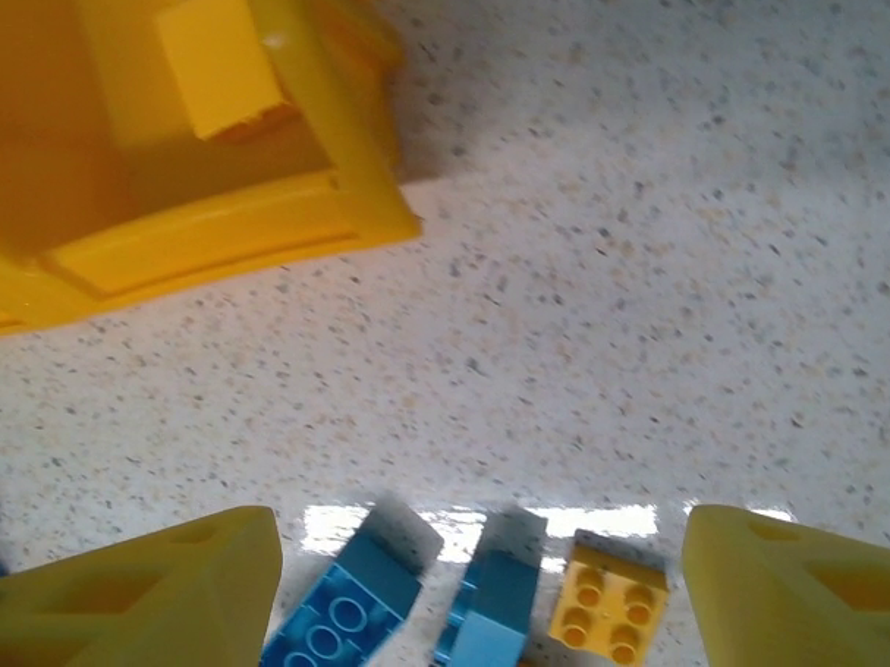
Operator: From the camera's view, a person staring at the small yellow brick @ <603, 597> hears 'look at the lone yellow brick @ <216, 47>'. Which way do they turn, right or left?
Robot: left
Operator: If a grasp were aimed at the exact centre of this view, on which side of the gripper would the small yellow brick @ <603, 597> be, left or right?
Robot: right
